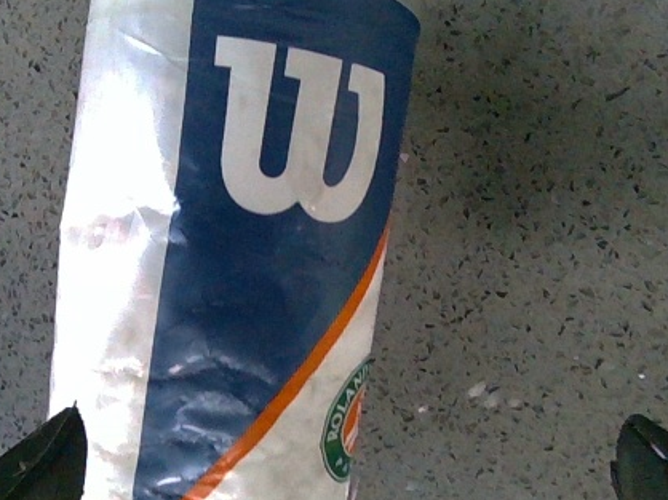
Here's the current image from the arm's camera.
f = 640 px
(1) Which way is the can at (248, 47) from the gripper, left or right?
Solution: left
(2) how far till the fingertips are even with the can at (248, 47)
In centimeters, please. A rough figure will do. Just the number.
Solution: 4
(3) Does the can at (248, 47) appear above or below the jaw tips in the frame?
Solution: above
